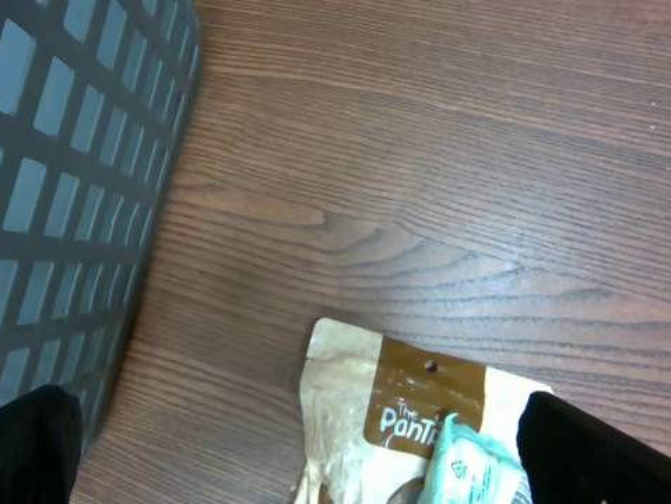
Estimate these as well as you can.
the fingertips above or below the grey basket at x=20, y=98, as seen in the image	below
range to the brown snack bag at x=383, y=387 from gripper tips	19.5 cm
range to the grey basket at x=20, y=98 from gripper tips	12.8 cm
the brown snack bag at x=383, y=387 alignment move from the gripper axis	5.6 cm right, then 12.2 cm down
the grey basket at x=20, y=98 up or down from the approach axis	up
